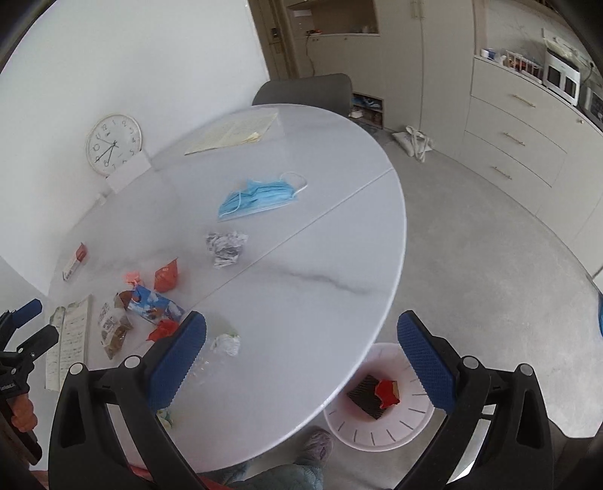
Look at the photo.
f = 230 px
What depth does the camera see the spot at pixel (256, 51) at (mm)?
744 mm.
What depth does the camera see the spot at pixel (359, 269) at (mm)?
331 mm.
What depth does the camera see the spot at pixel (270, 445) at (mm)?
208 mm.
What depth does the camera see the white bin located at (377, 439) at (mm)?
377 mm.
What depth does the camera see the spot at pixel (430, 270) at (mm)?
1070 mm.
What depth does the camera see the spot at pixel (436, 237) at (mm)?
1173 mm.
